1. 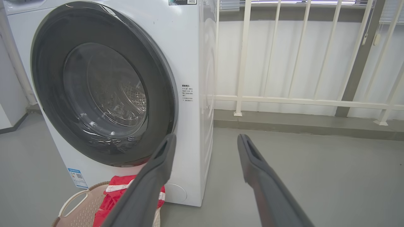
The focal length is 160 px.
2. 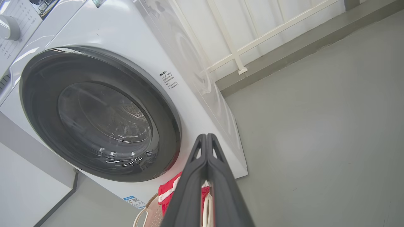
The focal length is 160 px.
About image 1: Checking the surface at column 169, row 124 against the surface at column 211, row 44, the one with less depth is the surface at column 169, row 124.
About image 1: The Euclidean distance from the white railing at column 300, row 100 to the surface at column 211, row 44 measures 3.5 ft.
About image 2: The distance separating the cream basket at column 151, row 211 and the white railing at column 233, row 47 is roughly 4.0 ft.
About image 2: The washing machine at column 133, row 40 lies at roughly 1.2 ft from the camera.
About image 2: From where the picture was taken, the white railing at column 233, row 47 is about 3.9 ft away.
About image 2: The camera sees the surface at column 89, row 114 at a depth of 1.7 ft.
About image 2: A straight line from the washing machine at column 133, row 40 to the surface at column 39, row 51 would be 0.8 ft long.
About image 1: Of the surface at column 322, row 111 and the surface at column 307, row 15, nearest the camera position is the surface at column 307, row 15.
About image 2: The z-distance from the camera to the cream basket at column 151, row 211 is 2.0 ft.
